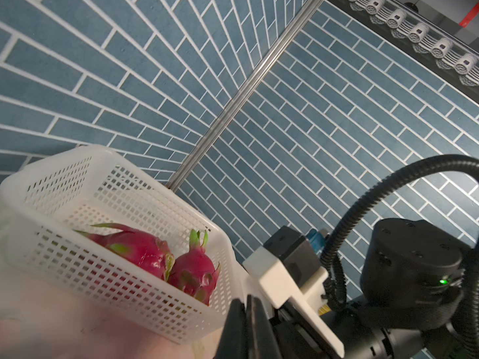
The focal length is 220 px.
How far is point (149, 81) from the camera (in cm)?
45.4
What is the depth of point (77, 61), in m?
0.329
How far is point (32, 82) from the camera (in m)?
0.304
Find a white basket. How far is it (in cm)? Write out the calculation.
Pixel: (81, 188)
Opposite edges: (94, 299), (152, 178)
Apparent size = √((152 − 94)² + (299 − 178)²) = 134 px
Real size ≈ 23.9 cm
Depth = focal length × real size ÷ apparent size = 220 × 23.9 ÷ 134 = 39.2 cm
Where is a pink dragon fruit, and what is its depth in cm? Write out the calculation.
Pixel: (194, 277)
Opposite edges: (180, 256), (219, 274)
Apparent size = √((219 − 180)² + (274 − 256)²) = 43 px
Real size ≈ 7.5 cm
Depth = focal length × real size ÷ apparent size = 220 × 7.5 ÷ 43 = 38.4 cm
